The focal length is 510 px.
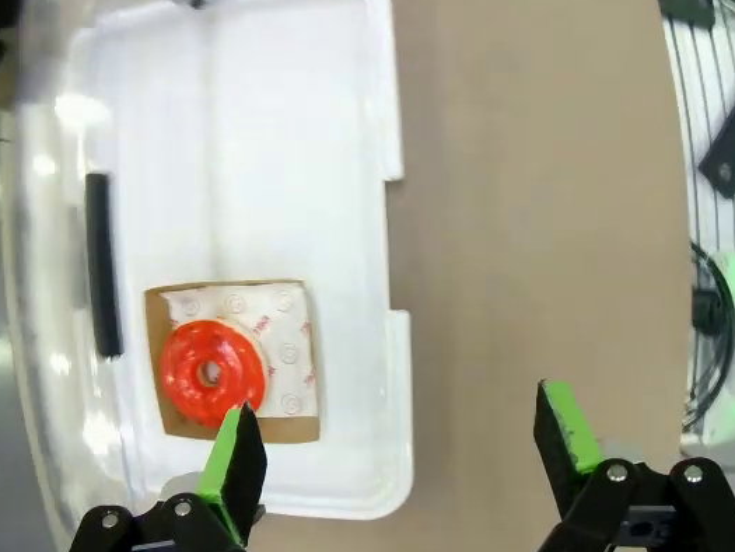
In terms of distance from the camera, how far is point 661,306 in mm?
385

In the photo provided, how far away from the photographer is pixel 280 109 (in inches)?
15.69

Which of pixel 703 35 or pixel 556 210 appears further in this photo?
pixel 703 35

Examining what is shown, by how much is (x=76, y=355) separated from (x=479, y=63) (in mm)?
358

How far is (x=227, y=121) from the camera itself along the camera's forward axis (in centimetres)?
40.3

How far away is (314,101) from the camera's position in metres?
0.395

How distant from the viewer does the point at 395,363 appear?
39.4cm

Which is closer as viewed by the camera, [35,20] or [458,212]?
[35,20]

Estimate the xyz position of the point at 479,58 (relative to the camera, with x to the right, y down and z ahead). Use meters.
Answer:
(0.093, -0.177, 0.382)

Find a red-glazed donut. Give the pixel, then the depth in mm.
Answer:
(209,370), 411 mm

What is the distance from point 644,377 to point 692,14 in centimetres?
43.3

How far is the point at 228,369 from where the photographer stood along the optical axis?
1.296 feet

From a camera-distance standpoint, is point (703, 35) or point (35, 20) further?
point (703, 35)

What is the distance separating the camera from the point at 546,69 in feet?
1.237

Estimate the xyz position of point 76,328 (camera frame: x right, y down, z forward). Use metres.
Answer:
(-0.151, 0.028, 0.234)

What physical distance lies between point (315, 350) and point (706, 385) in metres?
0.447

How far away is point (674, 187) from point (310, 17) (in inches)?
13.36

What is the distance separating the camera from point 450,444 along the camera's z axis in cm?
41.5
